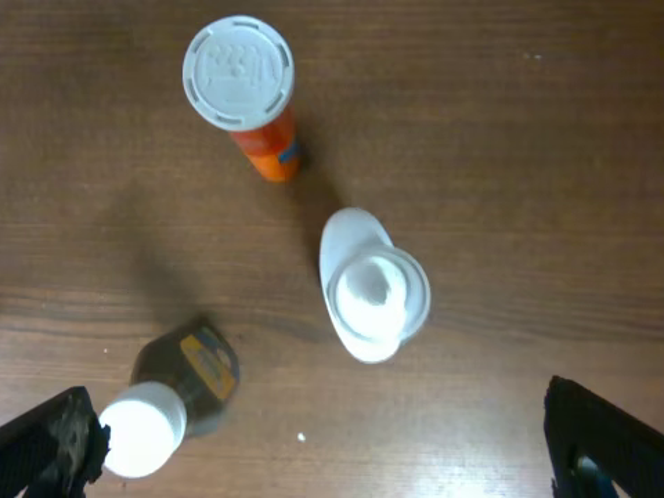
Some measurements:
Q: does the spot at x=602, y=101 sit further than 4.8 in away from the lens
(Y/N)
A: Y
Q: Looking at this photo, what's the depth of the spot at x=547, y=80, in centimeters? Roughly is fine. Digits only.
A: 27
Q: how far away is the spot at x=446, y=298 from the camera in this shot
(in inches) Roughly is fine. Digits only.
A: 11
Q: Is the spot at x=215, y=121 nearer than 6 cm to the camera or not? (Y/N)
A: N
